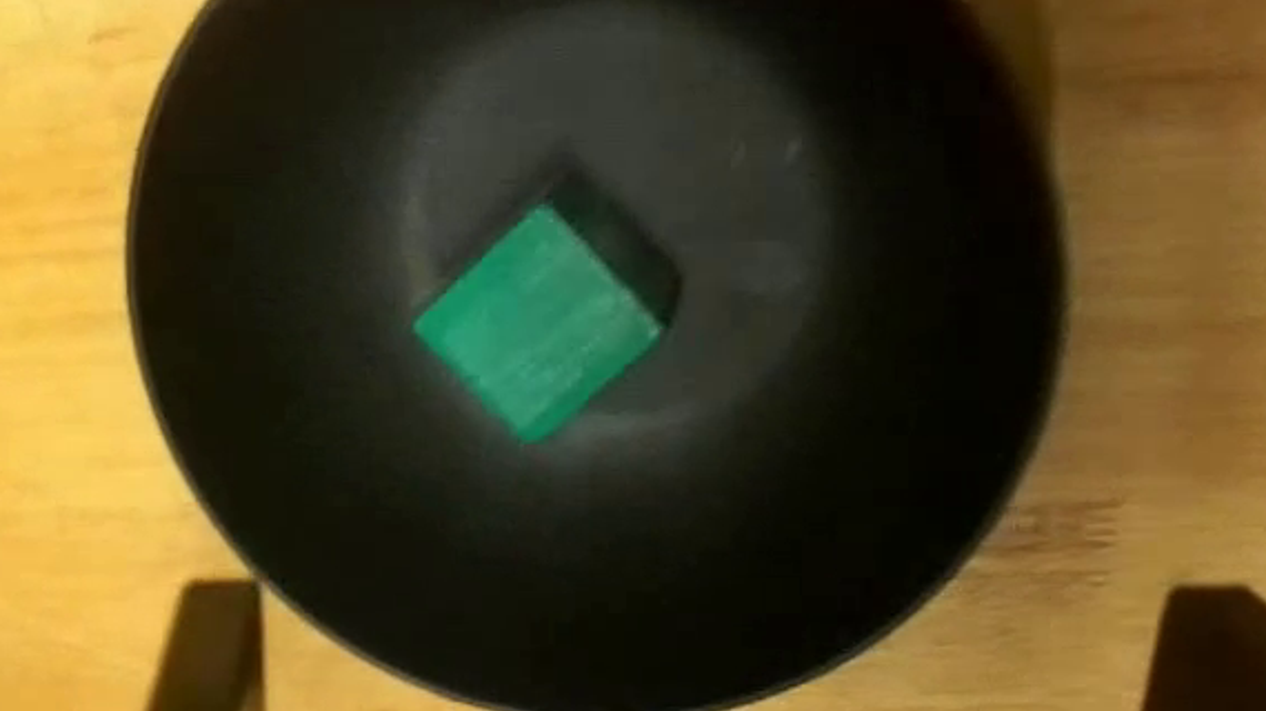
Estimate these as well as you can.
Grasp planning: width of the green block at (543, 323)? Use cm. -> I'd put it at 4.9 cm.
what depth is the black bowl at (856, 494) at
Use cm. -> Its depth is about 33.9 cm.
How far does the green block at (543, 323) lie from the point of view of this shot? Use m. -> Somewhere near 0.343 m.
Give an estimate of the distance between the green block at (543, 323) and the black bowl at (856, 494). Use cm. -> About 7.4 cm, straight-line.
